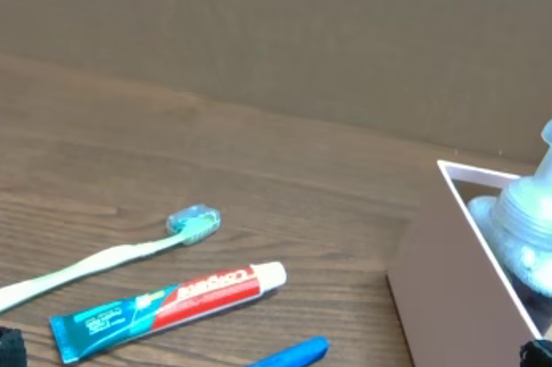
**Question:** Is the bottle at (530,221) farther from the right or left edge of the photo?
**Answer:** left

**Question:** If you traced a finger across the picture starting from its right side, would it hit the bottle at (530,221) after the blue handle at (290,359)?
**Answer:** no

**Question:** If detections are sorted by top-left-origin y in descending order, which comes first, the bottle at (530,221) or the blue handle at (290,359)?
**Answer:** the blue handle

